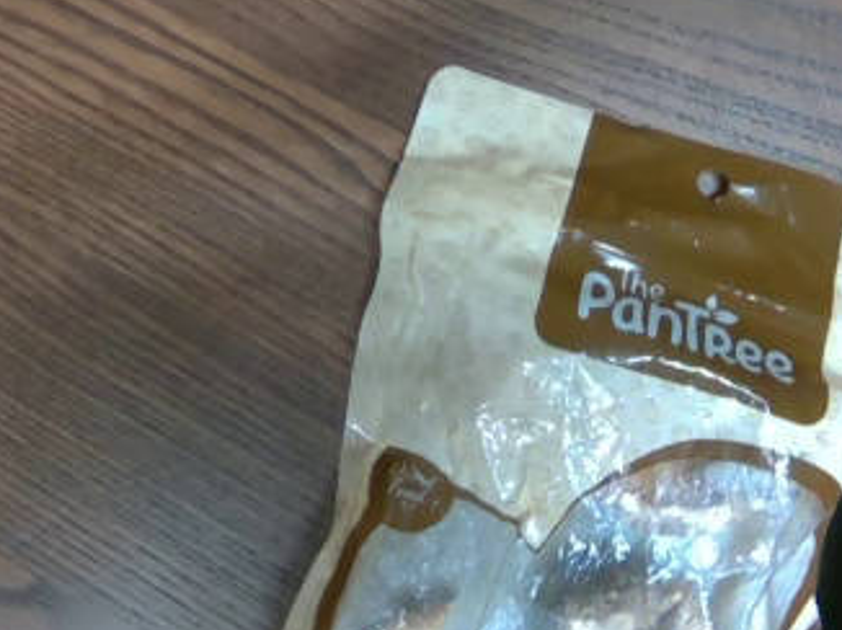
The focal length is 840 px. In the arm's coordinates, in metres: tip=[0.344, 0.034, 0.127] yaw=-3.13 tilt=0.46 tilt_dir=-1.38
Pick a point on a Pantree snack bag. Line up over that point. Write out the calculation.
Pantree snack bag: pixel (680, 344)
Where the gripper would land: (401, 374)
Gap right in the image: about 0.065 m
Gap up in the image: about 0.011 m
Image right, in the arm's axes = (cos(yaw), sin(yaw)) = (cos(-3.13), sin(-3.13)) = (-1.000, -0.012)
Image up, in the arm's axes = (-sin(yaw), cos(yaw)) = (0.012, -1.000)
Move = gap right * image right + gap up * image up = 0.065 * (-1.000, -0.012) + 0.011 * (0.012, -1.000) = (-0.065, -0.012) m
New position = tip + move = (0.344, 0.034) + (-0.065, -0.012) = (0.279, 0.022) m
Length of the move = sqrt((-0.065)^2 + (-0.012)^2) = 0.066 m
Lined up already (within 0.02 m)? 0.066 >= 0.02, so no
